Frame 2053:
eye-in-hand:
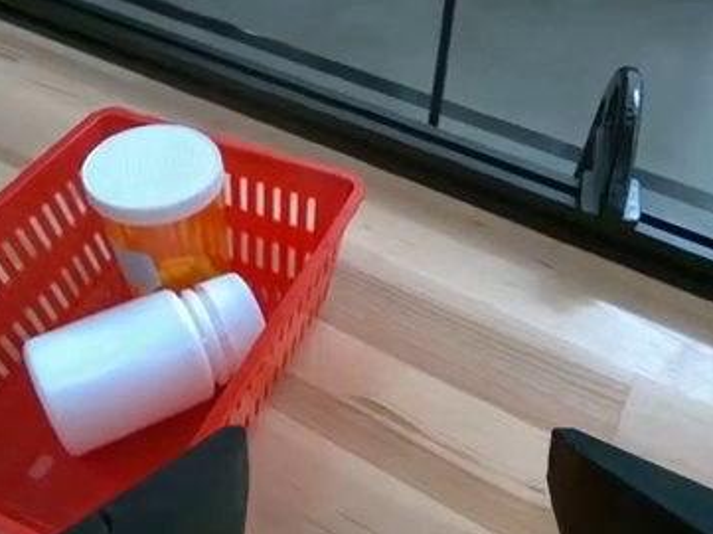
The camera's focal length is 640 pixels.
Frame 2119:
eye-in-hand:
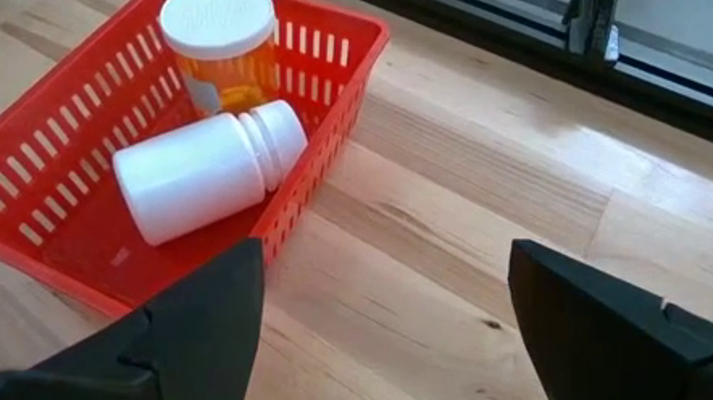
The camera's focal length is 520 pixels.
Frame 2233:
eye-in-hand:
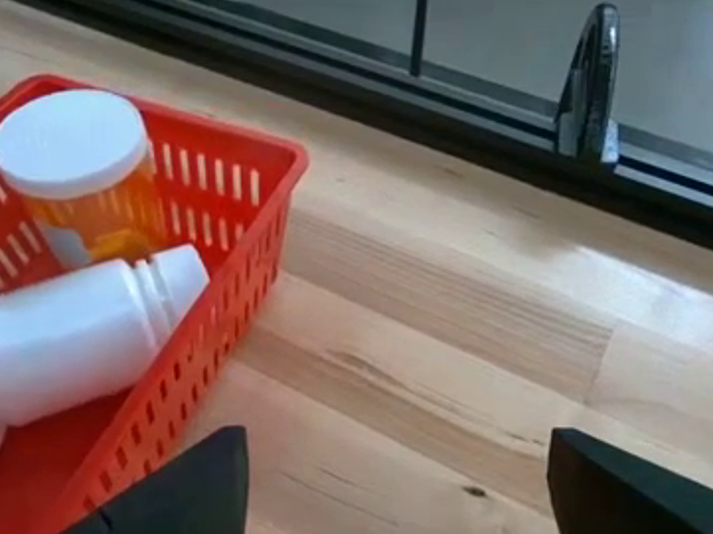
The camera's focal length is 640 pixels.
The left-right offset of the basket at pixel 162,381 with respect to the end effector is 5.9 cm to the left.
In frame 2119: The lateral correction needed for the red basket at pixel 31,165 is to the left.
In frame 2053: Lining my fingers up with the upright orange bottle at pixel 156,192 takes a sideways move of 7.1 cm to the left.
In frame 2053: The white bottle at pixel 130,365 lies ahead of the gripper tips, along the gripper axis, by 8.5 cm.
